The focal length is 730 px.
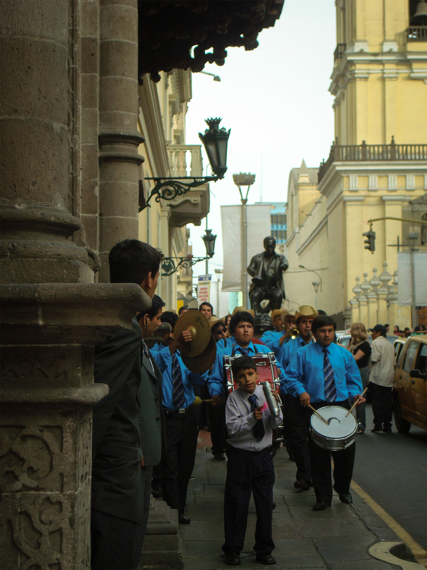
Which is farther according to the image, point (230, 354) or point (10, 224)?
point (230, 354)

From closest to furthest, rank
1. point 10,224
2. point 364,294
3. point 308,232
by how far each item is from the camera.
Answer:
point 10,224 < point 364,294 < point 308,232

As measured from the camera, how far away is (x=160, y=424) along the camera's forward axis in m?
3.95

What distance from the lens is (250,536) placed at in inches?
250

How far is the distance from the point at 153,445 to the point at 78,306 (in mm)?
1432

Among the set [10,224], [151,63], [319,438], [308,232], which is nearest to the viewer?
[10,224]

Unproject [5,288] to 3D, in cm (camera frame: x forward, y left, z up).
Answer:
(245, 70, -1)

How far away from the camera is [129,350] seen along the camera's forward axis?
308 cm

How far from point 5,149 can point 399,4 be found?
5285 centimetres

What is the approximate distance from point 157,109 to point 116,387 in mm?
11801

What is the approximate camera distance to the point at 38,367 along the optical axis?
2.58m

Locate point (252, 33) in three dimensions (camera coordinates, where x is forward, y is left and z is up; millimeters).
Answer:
(8695, -457, 2981)

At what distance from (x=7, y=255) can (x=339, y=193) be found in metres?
50.8

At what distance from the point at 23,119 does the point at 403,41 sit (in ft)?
171

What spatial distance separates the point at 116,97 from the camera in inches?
230

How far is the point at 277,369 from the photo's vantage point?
7500 mm

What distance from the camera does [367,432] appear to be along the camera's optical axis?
45.7ft

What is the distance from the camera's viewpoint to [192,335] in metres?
6.00

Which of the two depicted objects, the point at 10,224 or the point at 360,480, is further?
the point at 360,480

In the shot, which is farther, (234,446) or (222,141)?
(222,141)

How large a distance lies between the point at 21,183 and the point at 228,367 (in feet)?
14.7

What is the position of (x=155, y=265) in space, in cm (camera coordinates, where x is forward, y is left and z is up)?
(342, 27, 9)

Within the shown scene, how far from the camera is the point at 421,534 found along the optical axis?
662cm
